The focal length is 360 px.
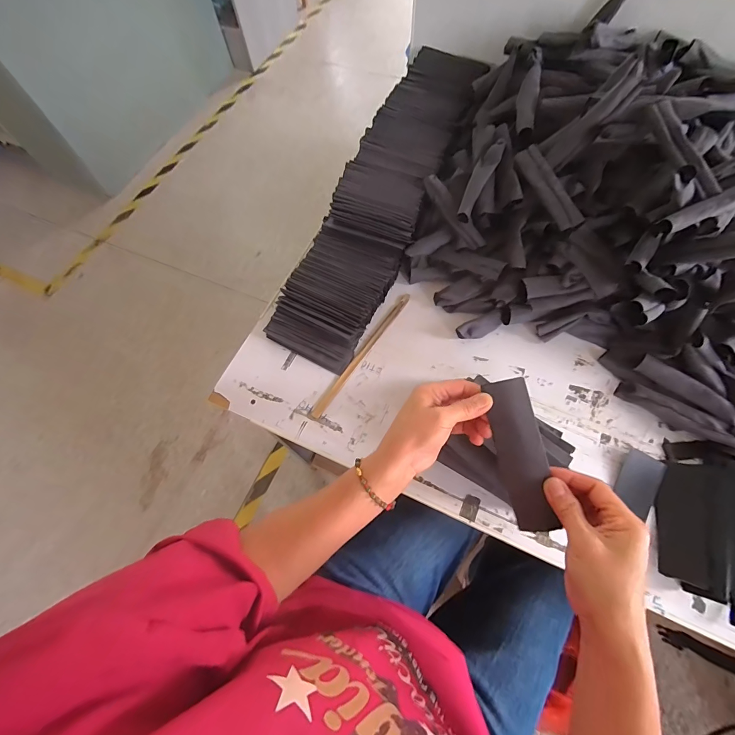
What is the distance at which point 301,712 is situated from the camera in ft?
0.703

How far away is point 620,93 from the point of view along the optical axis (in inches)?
19.51

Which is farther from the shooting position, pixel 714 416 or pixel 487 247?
pixel 487 247

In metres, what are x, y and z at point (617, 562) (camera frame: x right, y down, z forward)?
(0.202, 0.158, 0.289)

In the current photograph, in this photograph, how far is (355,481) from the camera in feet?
1.155

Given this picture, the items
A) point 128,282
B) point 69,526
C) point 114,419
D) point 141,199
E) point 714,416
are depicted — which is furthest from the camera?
point 141,199

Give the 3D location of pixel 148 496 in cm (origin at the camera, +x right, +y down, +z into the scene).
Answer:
(-77.3, 45.3, 125.9)

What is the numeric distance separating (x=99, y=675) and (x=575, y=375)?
0.630 meters

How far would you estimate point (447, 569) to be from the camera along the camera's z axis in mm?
561

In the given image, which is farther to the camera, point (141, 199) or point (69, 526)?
point (141, 199)

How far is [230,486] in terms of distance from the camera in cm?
126.8

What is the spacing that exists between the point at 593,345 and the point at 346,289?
1.374 ft

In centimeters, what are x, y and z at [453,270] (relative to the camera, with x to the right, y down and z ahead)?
(15.1, -16.9, 62.6)

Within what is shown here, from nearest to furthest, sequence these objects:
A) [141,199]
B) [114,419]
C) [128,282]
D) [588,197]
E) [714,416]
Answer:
[714,416]
[588,197]
[114,419]
[128,282]
[141,199]

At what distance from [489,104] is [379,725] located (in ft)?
2.972

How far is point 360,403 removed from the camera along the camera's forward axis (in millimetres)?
567

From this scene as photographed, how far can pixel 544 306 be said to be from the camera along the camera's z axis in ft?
1.867

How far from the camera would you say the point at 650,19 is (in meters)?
0.610

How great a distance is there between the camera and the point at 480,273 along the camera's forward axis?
60.2cm

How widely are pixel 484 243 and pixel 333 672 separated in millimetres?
602

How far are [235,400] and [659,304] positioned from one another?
2.060 ft

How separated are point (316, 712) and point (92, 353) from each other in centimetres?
185.2

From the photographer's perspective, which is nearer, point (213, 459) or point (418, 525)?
point (418, 525)
